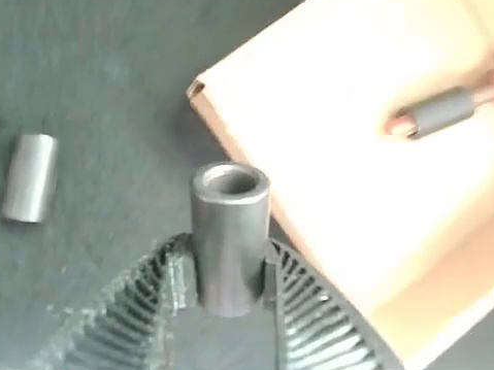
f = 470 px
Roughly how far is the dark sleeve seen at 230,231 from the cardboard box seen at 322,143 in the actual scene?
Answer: approximately 5 inches
